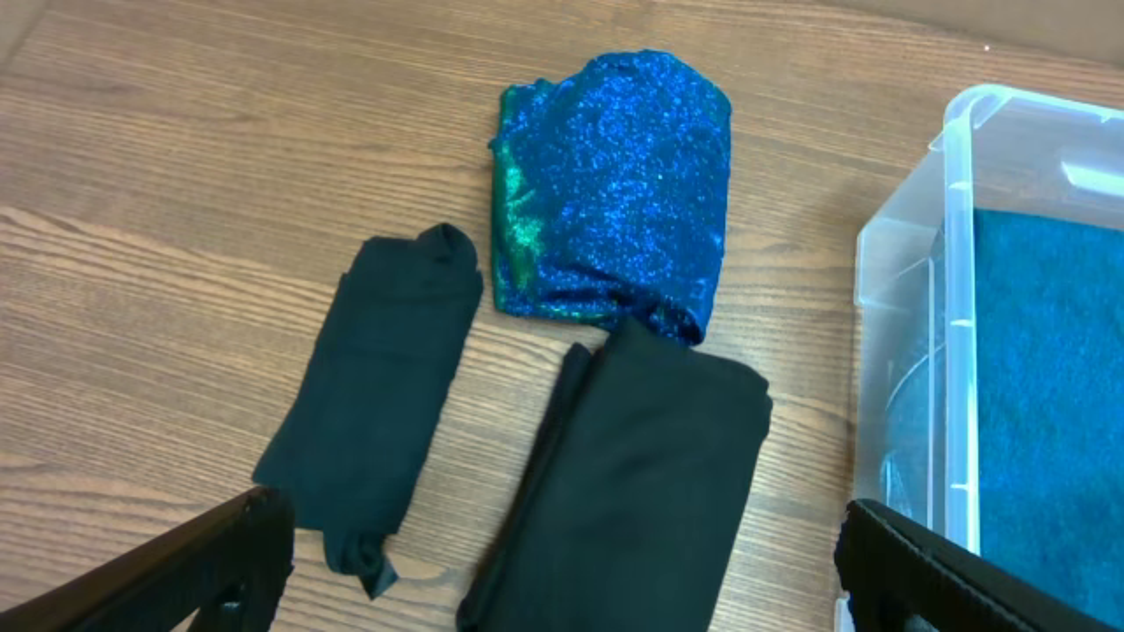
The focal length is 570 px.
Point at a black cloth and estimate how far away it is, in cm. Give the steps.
Position in the image: (348, 446)
Endpoints: (323, 530), (410, 241)
Span in pixels = √((410 - 323)² + (530 - 241)²) = 302 px
Physical span ≈ 18.8 cm
Depth = focal length × physical span / span in pixels = 570 × 18.8 / 302 = 35.5 cm
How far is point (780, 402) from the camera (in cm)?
40.0
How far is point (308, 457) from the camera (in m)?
0.348
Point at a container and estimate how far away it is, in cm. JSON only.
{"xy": [1024, 157], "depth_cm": 35.1}
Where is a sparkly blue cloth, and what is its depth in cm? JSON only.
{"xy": [610, 146], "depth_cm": 37.5}
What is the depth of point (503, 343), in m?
0.405
